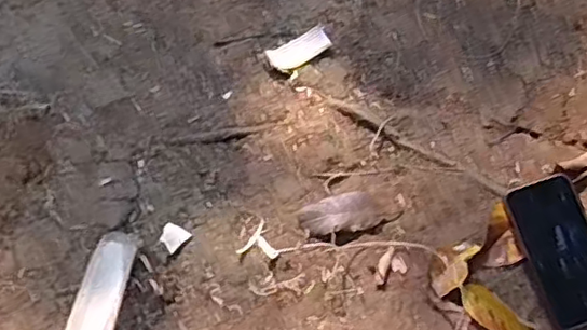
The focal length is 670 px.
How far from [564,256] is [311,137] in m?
0.284

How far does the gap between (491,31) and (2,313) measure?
59.2cm

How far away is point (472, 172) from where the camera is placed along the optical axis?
692 mm

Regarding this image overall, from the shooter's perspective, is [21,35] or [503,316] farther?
[21,35]

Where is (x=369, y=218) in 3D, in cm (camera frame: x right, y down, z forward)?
(7.6, 5.3, 66.8)

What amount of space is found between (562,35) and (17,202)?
614 millimetres

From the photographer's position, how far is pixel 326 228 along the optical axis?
2.189ft

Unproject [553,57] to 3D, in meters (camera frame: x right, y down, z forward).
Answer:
(0.292, -0.121, 0.742)

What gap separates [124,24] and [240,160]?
21.6cm

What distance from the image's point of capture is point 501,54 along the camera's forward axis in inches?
29.58

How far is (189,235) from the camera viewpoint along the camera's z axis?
664 mm

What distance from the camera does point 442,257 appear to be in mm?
656

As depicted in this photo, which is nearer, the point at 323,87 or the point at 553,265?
the point at 553,265

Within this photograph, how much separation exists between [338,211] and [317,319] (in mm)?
108

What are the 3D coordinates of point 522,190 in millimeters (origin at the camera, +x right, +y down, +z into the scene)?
(231, 25, 664)

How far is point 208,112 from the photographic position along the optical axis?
2.391 feet

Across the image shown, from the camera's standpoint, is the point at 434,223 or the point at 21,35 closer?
the point at 434,223

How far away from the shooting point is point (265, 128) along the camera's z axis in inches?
28.36

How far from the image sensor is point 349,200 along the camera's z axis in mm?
676

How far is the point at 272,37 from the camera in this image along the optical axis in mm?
764

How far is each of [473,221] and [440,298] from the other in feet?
0.289
